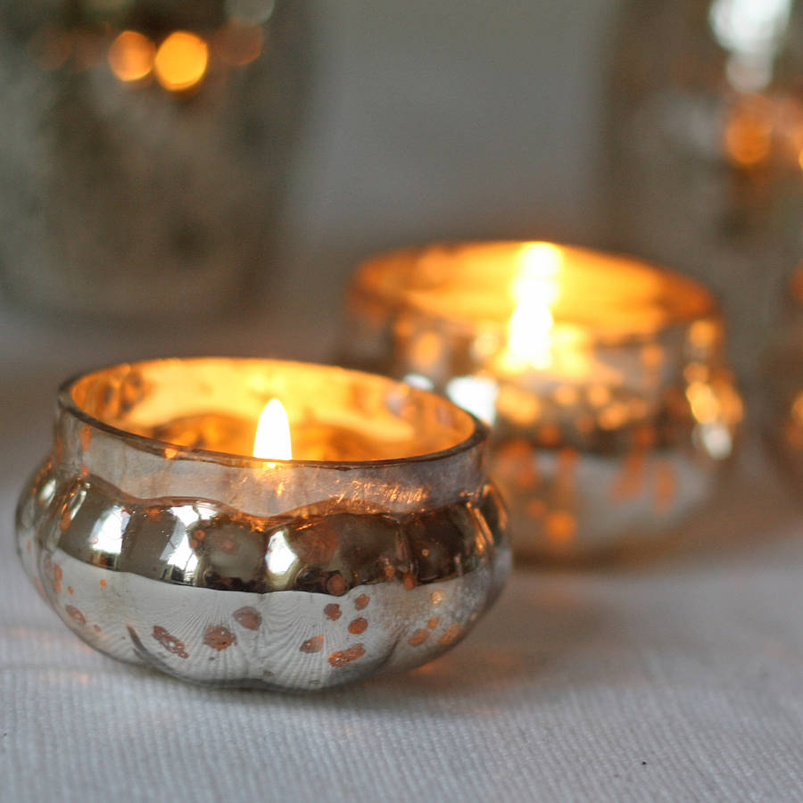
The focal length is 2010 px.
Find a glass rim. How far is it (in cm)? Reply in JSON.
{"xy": [267, 462], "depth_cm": 27.7}
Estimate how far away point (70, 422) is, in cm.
28.8
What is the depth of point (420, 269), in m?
0.402
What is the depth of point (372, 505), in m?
0.282
